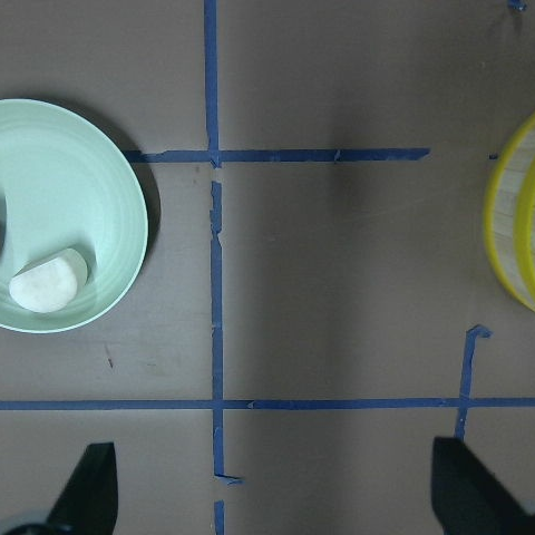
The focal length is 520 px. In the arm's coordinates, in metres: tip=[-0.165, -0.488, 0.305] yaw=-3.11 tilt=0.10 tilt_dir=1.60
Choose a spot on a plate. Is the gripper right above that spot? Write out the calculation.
Plate: pixel (30, 161)
Where the gripper would land: (245, 258)
Gap right in the picture ≈ -0.183 m
Gap up in the picture ≈ 0.091 m
Picture right, in the arm's axes = (cos(yaw), sin(yaw)) = (cos(-3.11), sin(-3.11)) = (-1.000, -0.032)
Picture up, in the arm's axes = (-sin(yaw), cos(yaw)) = (0.032, -1.000)
Move = gap right * picture right + gap up * picture up = -0.183 * (-1.000, -0.032) + 0.091 * (0.032, -1.000) = (0.186, -0.085) m
Target = tip + move = (-0.165, -0.488) + (0.186, -0.085) = (0.021, -0.573) m
Distance to move = sqrt(0.186^2 + (-0.085)^2) = 0.205 m
Lined up (within 0.02 m)? 0.205 >= 0.02, so no
